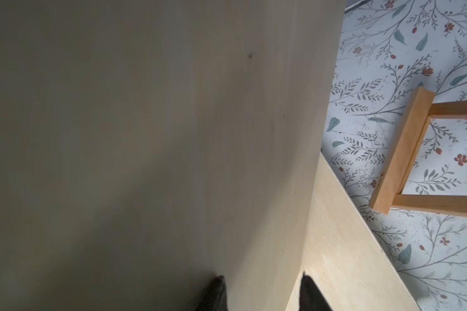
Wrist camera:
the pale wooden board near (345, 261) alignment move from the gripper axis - Right by 5.2 in, down by 7.9 in.
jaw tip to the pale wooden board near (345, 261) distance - 12.0 in.
